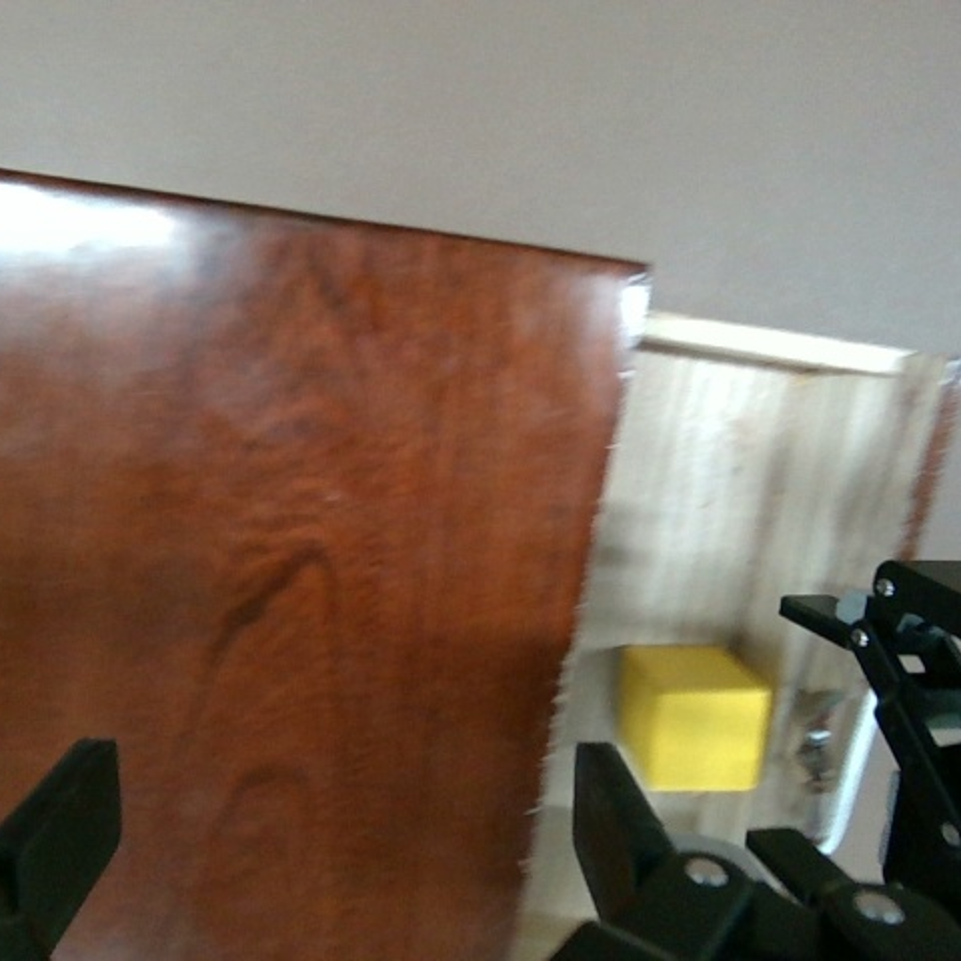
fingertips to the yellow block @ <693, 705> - 8.7 inches
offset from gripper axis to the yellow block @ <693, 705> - 5.5 inches to the right, 1.8 inches down
